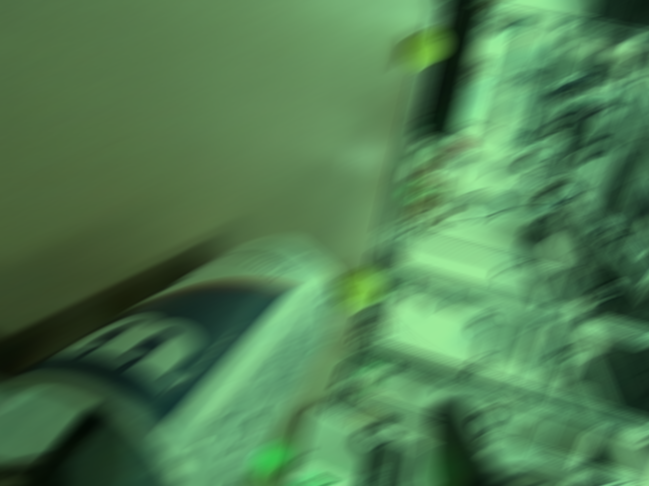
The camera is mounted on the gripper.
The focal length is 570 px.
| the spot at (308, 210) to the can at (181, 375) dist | 15.7 inches |
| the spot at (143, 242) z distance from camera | 9.1 inches |
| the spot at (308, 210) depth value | 21.6 inches |
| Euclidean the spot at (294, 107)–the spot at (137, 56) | 8.6 inches |
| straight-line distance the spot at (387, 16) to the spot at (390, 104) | 12.1 inches |
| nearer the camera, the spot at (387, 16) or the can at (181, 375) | The can at (181, 375) |
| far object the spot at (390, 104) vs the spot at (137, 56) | The spot at (390, 104) |
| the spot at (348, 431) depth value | 36.2 inches |
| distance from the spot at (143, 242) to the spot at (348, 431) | 30.0 inches |
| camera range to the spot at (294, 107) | 15.9 inches |
